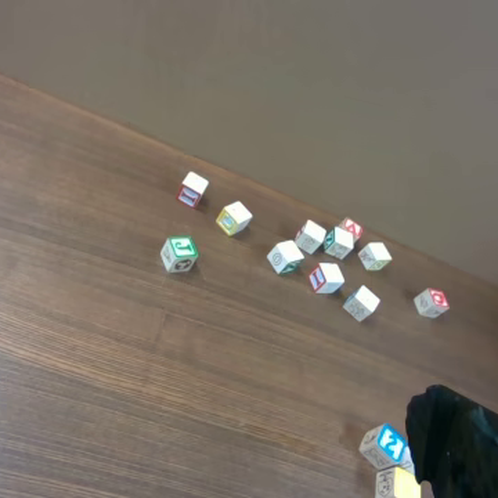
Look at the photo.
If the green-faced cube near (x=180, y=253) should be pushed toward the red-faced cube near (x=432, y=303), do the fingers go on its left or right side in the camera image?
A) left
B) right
A
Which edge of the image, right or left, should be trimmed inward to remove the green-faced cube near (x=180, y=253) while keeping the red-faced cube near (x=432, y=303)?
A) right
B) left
B
